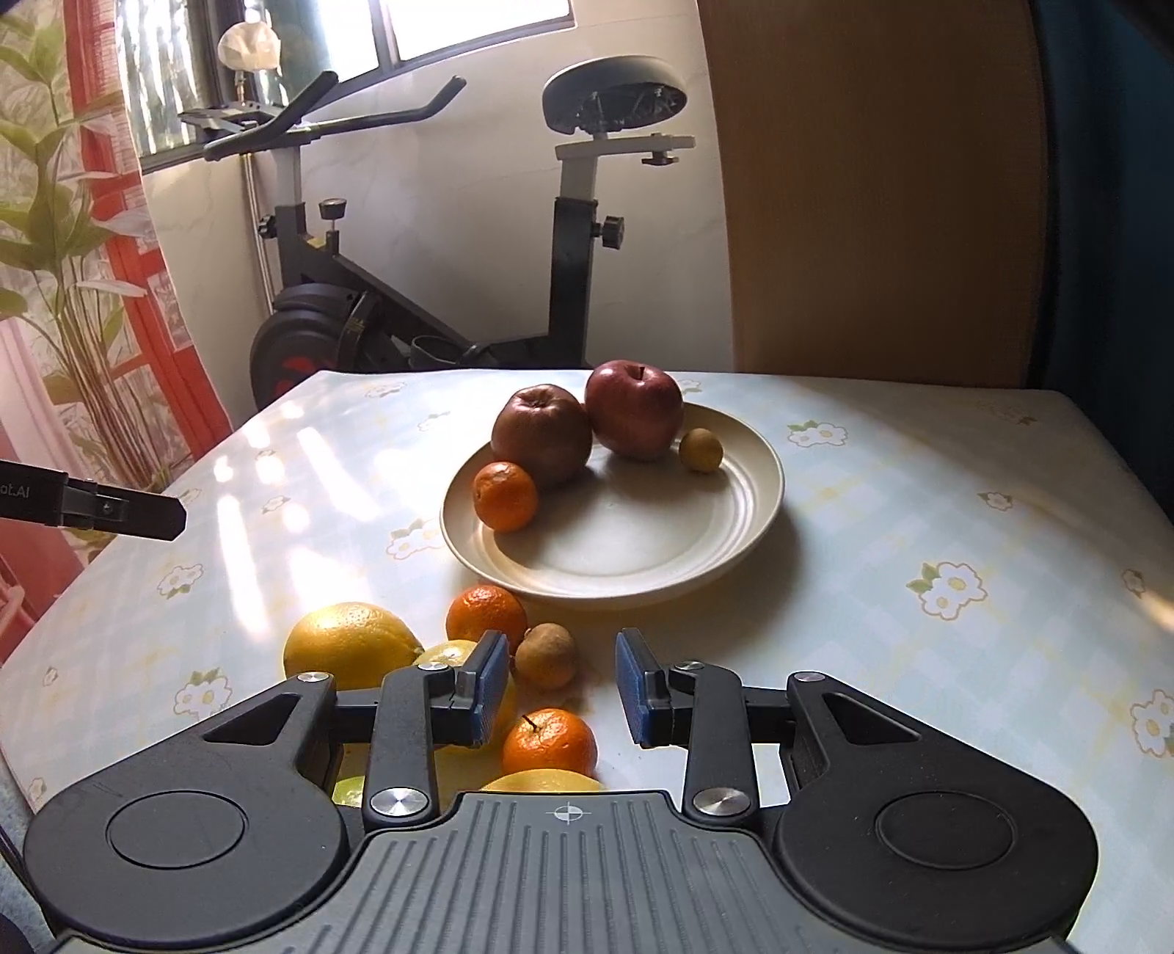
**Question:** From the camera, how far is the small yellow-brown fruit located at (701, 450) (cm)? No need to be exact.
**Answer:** approximately 33 cm

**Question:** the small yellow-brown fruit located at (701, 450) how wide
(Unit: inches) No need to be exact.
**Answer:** approximately 1 in

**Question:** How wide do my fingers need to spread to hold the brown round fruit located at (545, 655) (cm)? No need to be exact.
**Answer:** approximately 3 cm

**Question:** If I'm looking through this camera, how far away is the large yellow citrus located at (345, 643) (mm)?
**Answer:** approximately 209 mm

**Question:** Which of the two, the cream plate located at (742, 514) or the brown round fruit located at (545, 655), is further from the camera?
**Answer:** the cream plate

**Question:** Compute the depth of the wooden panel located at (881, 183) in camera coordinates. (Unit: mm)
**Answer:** approximately 343 mm

